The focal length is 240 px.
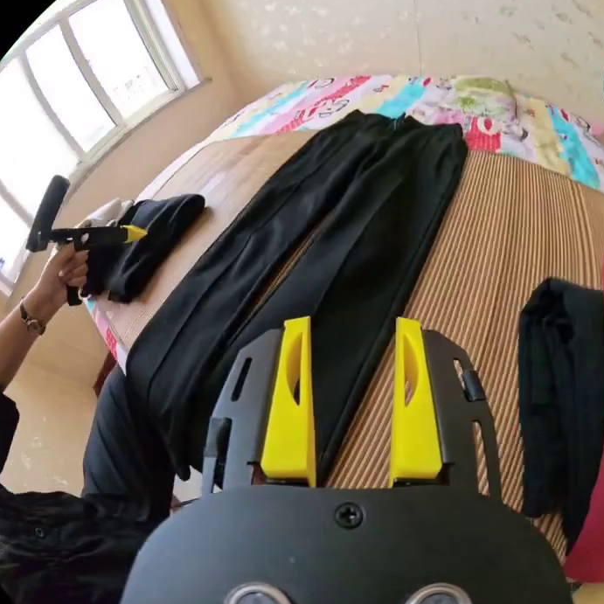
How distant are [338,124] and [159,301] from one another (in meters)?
0.667

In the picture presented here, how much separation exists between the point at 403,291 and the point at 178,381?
38.0 centimetres

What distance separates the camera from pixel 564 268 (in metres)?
0.243

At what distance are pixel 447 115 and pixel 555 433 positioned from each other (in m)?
0.896

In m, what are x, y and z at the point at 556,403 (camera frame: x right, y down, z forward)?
(0.283, 0.111, 0.160)

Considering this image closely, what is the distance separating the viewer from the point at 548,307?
7.78 inches

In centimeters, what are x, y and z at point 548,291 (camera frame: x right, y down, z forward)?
(27.8, -2.0, 18.7)

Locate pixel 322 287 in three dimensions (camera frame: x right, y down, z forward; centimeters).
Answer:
(3.0, -2.2, 36.7)

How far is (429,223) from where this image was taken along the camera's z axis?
371mm

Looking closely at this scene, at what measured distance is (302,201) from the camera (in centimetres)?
48.0

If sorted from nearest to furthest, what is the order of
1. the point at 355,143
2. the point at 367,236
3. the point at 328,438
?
the point at 328,438, the point at 367,236, the point at 355,143

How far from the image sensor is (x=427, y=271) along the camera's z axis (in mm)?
333

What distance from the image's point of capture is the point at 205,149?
0.965 meters

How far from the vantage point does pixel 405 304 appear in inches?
12.61

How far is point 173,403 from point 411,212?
513 mm

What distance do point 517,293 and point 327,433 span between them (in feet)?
1.090

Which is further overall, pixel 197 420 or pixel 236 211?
pixel 236 211

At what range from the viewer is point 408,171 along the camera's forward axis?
1.446ft

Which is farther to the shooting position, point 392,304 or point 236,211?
point 236,211

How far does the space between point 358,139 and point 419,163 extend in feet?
0.596

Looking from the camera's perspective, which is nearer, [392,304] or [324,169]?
[392,304]

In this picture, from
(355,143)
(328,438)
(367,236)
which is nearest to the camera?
(328,438)

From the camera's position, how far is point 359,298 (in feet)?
1.122
